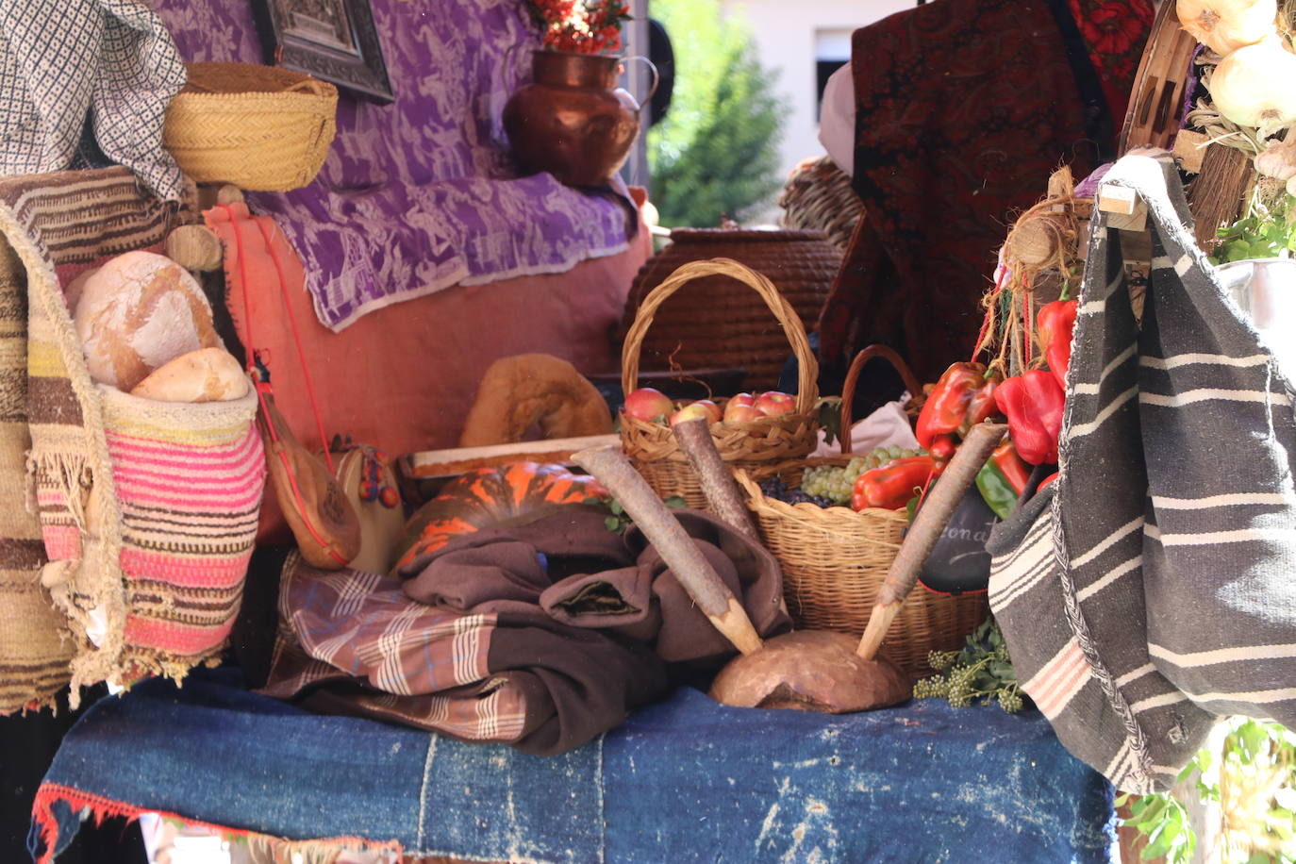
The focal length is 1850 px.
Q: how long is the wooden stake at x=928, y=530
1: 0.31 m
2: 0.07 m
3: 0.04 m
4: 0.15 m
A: 1
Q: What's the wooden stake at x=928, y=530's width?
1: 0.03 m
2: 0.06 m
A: 1
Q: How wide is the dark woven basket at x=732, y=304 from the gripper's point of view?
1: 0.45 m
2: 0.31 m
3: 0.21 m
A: 1
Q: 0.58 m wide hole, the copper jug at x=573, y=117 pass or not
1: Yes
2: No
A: 1
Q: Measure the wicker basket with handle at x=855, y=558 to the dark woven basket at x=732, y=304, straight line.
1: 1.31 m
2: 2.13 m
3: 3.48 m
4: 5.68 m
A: 1
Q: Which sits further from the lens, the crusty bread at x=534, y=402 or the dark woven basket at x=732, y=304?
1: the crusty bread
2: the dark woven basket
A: 2
